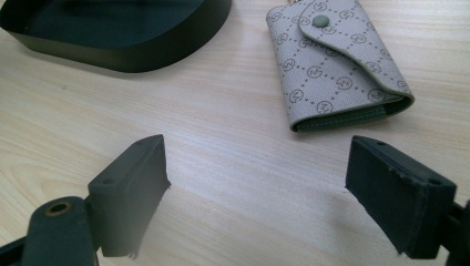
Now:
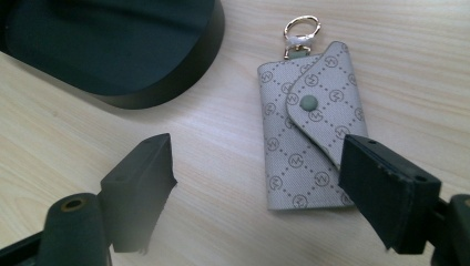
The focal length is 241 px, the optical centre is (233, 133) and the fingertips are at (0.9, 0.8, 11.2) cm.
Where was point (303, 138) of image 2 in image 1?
[319, 52]
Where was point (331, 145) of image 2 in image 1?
[349, 47]
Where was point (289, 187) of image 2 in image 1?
[311, 96]
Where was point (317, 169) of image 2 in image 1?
[338, 75]
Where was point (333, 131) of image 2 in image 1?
[348, 38]
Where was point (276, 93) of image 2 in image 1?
[287, 25]
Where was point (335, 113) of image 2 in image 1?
[348, 26]
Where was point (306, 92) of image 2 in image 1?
[316, 14]
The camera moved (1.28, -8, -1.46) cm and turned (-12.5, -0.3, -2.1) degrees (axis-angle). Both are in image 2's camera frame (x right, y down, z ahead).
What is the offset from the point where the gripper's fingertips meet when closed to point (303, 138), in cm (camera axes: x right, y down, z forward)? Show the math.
Match in image 1: (319, 52)
Lens distortion: small
Without the rotation = (319, 52) rotated by (12.5, 0.3, 2.1) degrees = (334, -9)
Disparity in y = -9 - 138 = -147 px
Pixels from centre = -9 - 133 = -142 px
Depth = (focal length × move down - pixels from centre × move ahead) / disparity = (241 × (-8) - (-142) × (-1.46)) / (-147) = (-1928 - 207.32) / (-147) = -2135.32 / (-147) = 14.5 cm
Right of the camera = (x - centre x) × depth / focal length = (303 - 233) × 14.5 / 241 = 4.2 cm
Down from the camera = (y - centre y) × depth / focal length = (138 - 133) × 14.5 / 241 = 0.3 cm
Offset = (right, down, depth) - fingertips = (4.2, 0.3, 14.5) - (0.9, 0.8, 11.2) = (3.3, -0.5, 3.3) cm
If I closed now, would that point be between the fingertips? no
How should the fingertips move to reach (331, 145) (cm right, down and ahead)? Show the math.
Match in image 1: (349, 47)
Lens distortion: small
Without the rotation = (349, 47) rotated by (12.5, 0.3, 2.1) degrees = (368, -14)
Disparity in y = -14 - 145 = -159 px
Pixels from centre = -14 - 133 = -147 px
Depth = (focal length × move down - pixels from centre × move ahead) / disparity = (241 × (-8) - (-147) × (-1.46)) / (-159) = (-1928 - 214.62) / (-159) = -2142.62 / (-159) = 13.5 cm
Right of the camera = (x - centre x) × depth / focal length = (331 - 233) × 13.5 / 241 = 5.5 cm
Down from the camera = (y - centre y) × depth / focal length = (145 - 133) × 13.5 / 241 = 0.7 cm
Offset = (right, down, depth) - fingertips = (5.5, 0.7, 13.5) - (0.9, 0.8, 11.2) = (4.6, -0.1, 2.3) cm
If I closed now, would that point be between the fingertips? no
